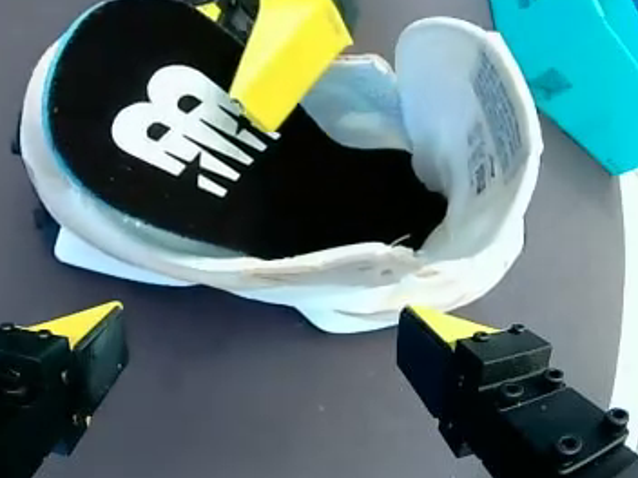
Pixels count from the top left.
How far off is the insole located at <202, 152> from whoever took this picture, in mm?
~95 mm
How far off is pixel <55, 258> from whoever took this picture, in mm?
~165 mm
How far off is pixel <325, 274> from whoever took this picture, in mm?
~122 mm
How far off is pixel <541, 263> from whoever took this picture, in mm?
~330 mm
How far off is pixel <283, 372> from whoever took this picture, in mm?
~212 mm
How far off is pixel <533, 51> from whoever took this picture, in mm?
~314 mm
